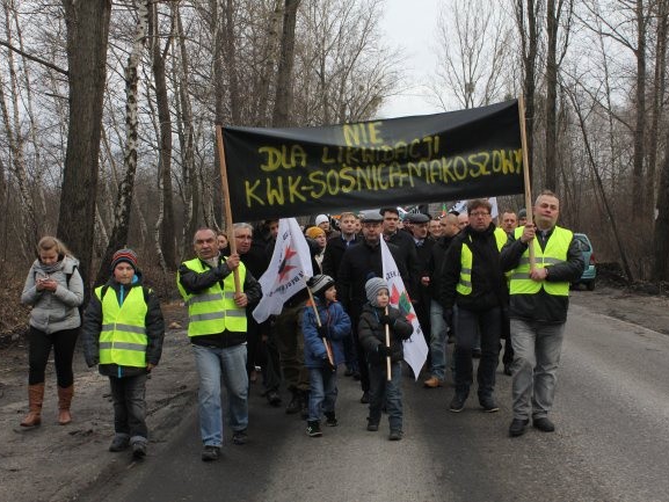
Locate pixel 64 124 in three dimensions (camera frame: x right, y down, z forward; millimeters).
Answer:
(-12711, -5946, 32446)

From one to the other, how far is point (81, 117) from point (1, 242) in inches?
288

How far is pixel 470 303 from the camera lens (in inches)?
268

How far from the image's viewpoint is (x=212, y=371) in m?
5.88

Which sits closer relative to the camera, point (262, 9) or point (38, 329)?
point (38, 329)

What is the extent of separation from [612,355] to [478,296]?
3846 mm

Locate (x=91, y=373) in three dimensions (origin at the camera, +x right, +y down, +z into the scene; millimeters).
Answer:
(-3224, 1627, 9135)

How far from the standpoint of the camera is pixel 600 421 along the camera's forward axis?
20.7 feet

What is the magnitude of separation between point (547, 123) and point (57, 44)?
17227mm

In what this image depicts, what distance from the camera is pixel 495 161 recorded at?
6307 mm

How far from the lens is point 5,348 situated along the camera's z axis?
421 inches

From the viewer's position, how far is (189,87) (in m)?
26.1

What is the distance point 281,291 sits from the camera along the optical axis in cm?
722

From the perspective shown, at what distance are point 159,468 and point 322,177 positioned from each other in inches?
110

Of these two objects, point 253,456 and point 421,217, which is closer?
point 253,456

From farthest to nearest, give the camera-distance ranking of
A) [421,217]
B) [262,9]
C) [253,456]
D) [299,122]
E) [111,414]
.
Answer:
[299,122]
[262,9]
[421,217]
[111,414]
[253,456]

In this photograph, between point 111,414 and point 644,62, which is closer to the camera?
point 111,414

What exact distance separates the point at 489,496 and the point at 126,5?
45.1 ft

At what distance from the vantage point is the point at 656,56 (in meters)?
25.2

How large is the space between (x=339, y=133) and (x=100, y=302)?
101 inches

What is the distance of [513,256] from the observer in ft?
20.4

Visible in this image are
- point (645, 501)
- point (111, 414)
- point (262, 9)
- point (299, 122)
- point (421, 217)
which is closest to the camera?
point (645, 501)

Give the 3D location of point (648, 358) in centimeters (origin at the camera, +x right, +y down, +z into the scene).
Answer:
(421, 144, 930)
